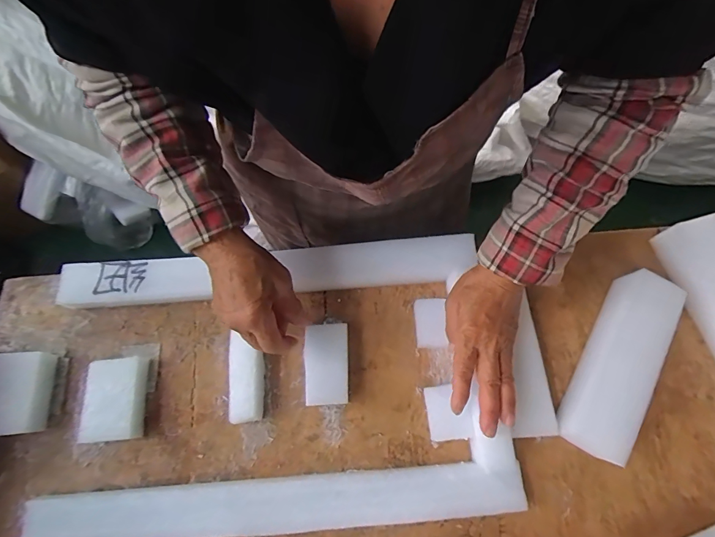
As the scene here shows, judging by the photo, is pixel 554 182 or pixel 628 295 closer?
pixel 554 182

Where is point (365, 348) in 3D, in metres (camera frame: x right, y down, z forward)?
(0.009, 0.092, 0.443)

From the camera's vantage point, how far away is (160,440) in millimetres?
416

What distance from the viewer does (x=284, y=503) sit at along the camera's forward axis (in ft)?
1.22

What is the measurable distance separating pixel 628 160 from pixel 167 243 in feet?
4.39

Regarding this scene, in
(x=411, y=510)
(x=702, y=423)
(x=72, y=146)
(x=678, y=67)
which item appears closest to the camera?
(x=678, y=67)

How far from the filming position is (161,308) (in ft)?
1.51

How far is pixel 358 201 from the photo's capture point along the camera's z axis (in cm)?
41.1

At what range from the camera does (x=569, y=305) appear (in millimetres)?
457

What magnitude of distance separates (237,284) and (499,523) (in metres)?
0.35

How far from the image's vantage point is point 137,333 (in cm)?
45.1

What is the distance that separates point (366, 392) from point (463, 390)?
4.33 inches

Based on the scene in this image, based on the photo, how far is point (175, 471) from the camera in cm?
40.6

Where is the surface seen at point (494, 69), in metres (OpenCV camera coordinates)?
(0.077, -0.112, 0.217)

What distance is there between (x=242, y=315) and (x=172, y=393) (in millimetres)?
172

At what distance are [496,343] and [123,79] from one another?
1.299 feet

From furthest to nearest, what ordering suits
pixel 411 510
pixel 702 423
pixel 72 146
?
pixel 72 146 → pixel 702 423 → pixel 411 510

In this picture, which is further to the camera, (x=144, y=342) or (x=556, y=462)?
(x=144, y=342)

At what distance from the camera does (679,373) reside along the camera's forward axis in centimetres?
43.7

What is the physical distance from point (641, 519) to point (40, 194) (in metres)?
1.44

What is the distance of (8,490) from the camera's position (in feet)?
1.30

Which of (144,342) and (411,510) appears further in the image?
(144,342)

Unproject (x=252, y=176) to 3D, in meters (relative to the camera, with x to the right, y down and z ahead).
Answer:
(-0.121, -0.105, 0.443)
